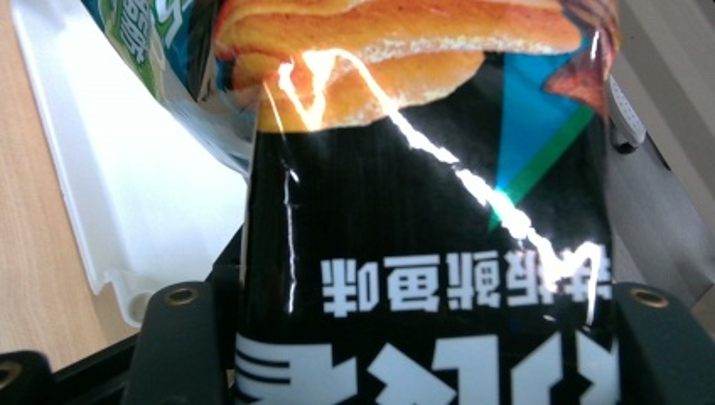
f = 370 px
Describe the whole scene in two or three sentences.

A shiny, mostly black snack packet with upside-down white Chinese lettering fills the middle of the view, close to the camera, with dark gripper parts on either side of it. Another glossy packet with green and blue on it is at the upper left, above a white tray. A light wood-coloured surface shows at the left, and grey surfaces are visible on the right.

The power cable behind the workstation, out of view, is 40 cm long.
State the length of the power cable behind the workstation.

The power cable behind the workstation is 40 cm long.

Give an estimate of the distance between the bag at column 422, row 203 and the tray at column 127, row 194. Reply in plain English.

The straight-line distance between the bag at column 422, row 203 and the tray at column 127, row 194 is 28.3 centimetres.

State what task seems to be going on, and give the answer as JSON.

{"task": "picking up or moving a snack packet with a gripper", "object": "shiny black snack packet", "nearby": "white tray"}

I'm wondering how far the surface at column 95, row 296 is from the surface at column 621, row 147. Reply in plain English.

The surface at column 621, row 147 and the surface at column 95, row 296 are 196.4 centimetres apart.

Depth to the tray at column 127, row 194, please. Reply in plain English.

The estimated depth of the tray at column 127, row 194 from the camera is 27.5 centimetres.

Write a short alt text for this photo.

A glossy black snack packet, seen upside down, sits between dark gripper parts near a white tray.

